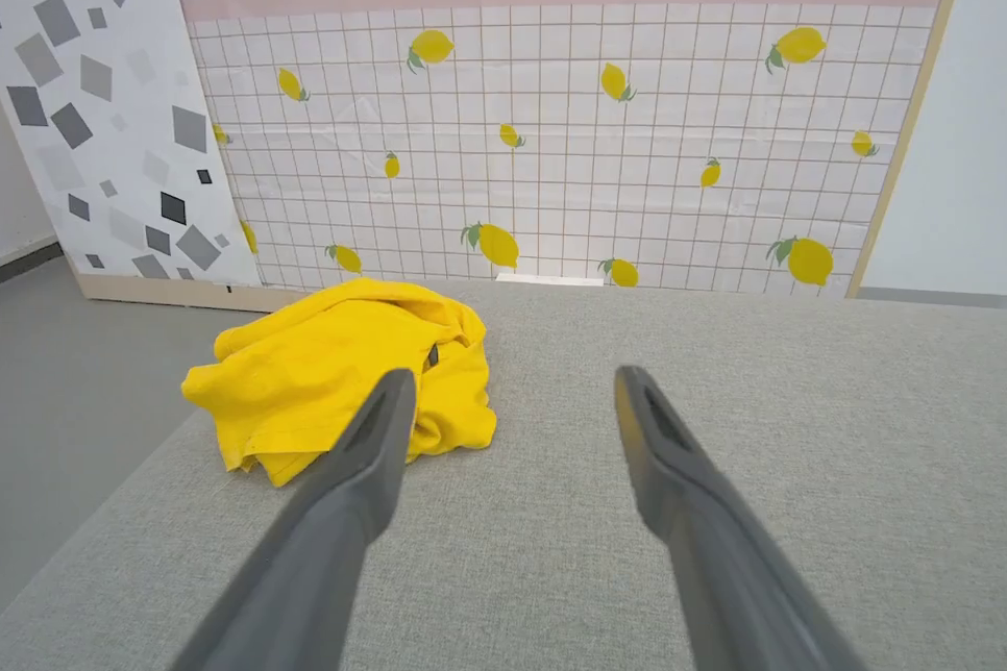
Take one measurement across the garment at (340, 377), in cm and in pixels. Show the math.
Real size ≈ 17.1 cm
Edge pixels: (196, 405), (485, 351)
Size in the image = sqrt((485 - 196)^2 + (405 - 351)^2) = 294 px
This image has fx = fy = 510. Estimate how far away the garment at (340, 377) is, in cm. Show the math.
Depth = focal length * real size / size in the image = 510 * 17.1 / 294 = 29.7 cm
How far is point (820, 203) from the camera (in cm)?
85.7
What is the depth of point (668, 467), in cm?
8.0
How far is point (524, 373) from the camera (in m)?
0.363
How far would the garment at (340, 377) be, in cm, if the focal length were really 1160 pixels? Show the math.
Depth = focal length * real size / size in the image = 1160 * 17.1 / 294 = 67.5 cm
